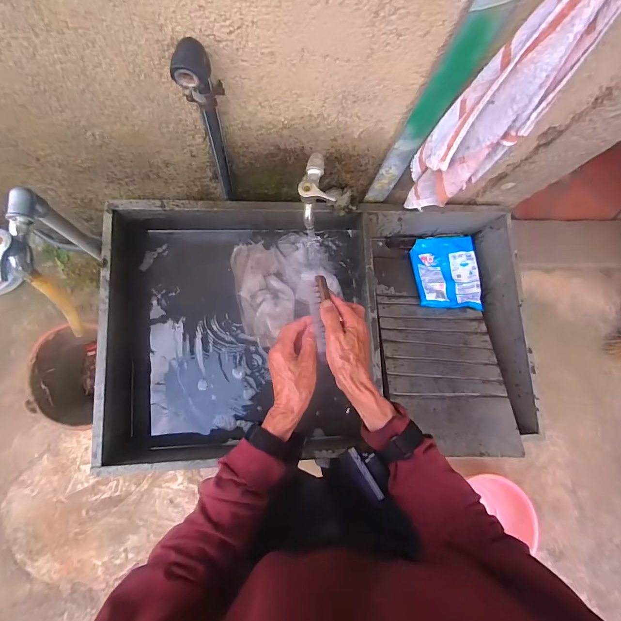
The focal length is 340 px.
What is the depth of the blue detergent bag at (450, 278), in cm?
90.6
